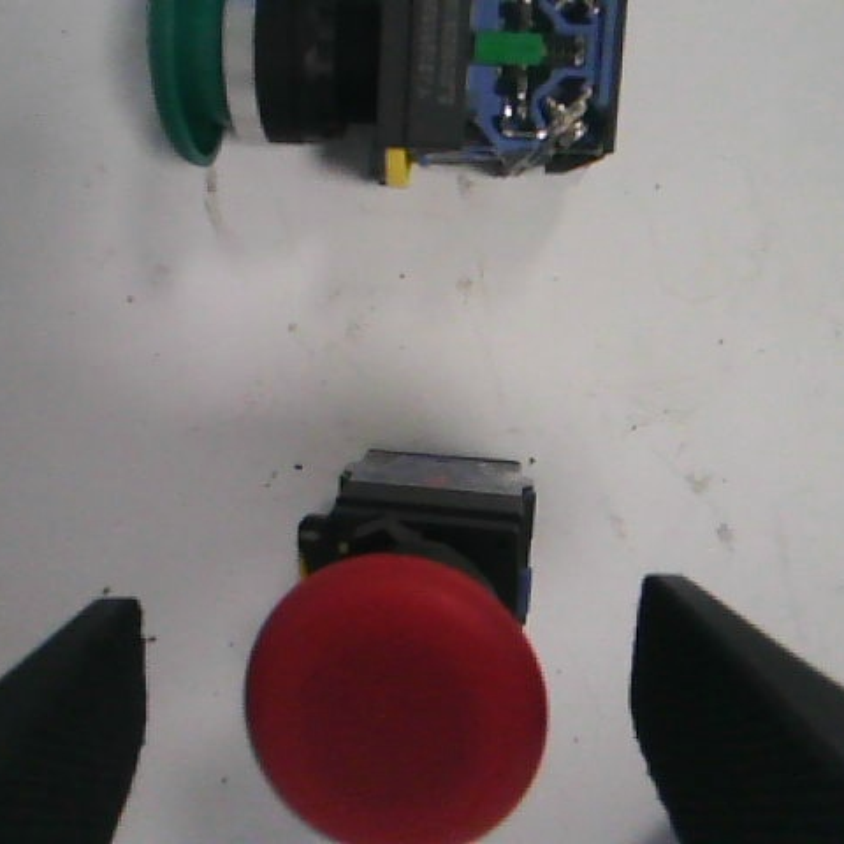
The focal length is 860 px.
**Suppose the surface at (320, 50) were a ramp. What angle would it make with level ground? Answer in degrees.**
20

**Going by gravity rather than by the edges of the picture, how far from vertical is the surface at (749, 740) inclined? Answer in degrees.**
12

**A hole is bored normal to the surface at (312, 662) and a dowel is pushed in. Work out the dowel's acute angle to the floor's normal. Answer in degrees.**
10

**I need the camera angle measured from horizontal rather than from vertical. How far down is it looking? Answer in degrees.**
78

